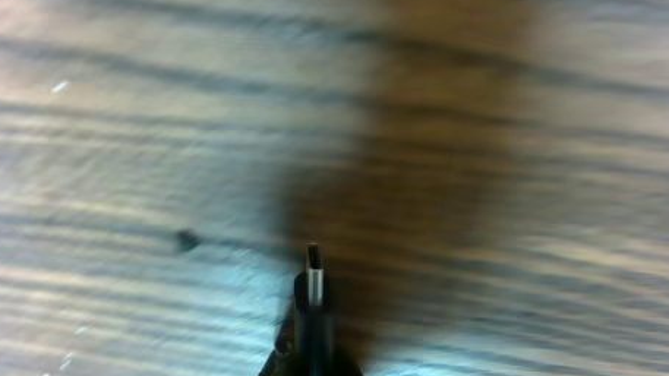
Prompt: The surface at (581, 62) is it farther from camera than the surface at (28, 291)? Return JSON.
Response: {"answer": false}

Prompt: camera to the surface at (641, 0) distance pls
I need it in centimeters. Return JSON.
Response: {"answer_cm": 6.3}

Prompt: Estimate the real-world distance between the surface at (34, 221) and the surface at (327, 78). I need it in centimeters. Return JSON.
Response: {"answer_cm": 6.3}

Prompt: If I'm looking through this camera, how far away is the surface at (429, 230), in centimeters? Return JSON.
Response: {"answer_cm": 8.1}

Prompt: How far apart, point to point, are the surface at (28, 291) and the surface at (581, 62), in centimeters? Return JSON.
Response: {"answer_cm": 11.0}

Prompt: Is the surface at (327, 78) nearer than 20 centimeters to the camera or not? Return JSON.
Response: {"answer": true}

